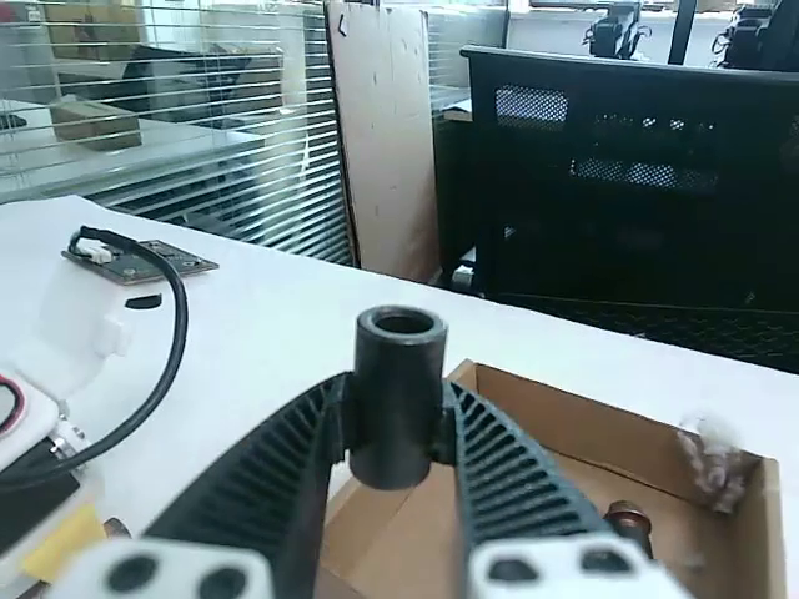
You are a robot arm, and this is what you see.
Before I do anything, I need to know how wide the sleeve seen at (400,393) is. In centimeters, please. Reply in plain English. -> The physical width of the sleeve seen at (400,393) comes out to 2.0 centimeters.
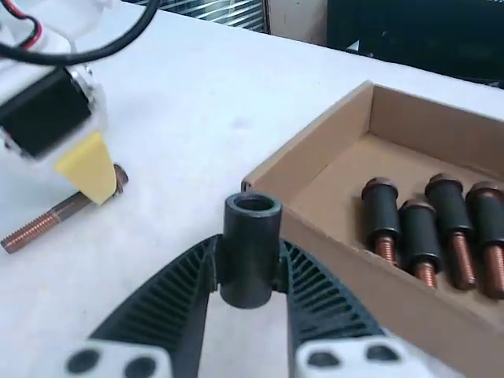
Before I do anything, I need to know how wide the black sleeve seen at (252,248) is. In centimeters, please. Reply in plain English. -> The physical width of the black sleeve seen at (252,248) comes out to 2.1 centimeters.
